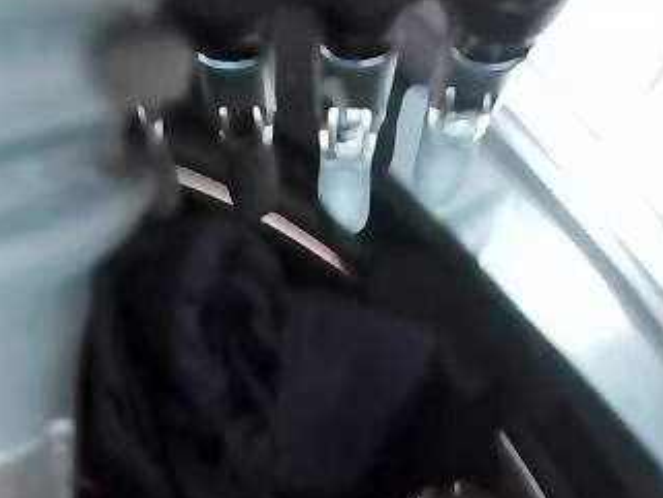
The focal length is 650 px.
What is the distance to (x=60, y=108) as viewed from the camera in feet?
0.208

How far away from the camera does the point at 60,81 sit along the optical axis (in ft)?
0.203

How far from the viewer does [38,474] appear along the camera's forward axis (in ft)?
0.294

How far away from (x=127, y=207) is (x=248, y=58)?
7.4 centimetres

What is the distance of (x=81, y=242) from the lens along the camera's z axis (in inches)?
2.84

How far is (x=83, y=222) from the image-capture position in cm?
7.2

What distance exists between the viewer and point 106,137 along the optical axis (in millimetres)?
70

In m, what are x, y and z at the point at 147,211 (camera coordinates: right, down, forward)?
(-0.022, -0.004, 0.078)

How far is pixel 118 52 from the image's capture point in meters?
0.064

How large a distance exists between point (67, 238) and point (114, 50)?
0.81 inches

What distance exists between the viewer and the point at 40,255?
0.070 meters

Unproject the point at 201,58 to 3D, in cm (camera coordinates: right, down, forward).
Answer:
(-2.6, -3.7, 13.5)

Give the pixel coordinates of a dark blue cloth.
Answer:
(312,395)
